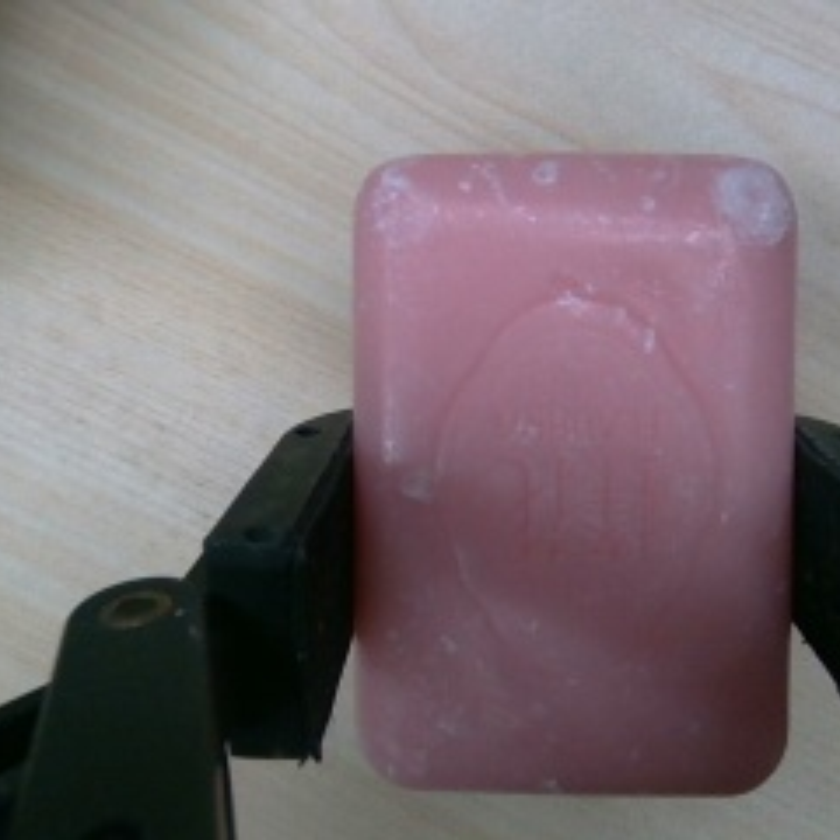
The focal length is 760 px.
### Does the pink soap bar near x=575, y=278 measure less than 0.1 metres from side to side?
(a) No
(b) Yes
(b)

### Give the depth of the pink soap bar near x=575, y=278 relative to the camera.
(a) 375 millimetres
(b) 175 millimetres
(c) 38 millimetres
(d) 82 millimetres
(d)

